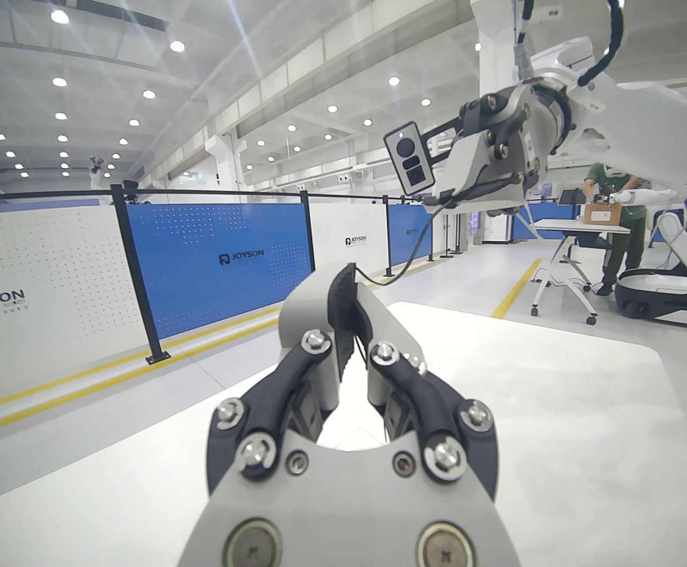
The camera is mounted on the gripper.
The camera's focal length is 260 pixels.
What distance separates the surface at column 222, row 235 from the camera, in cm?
193.8
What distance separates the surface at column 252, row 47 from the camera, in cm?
350.2
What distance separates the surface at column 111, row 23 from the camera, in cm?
260.8
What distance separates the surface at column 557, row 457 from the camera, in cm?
26.4
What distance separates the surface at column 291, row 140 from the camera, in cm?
537.0
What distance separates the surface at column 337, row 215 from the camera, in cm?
278.0
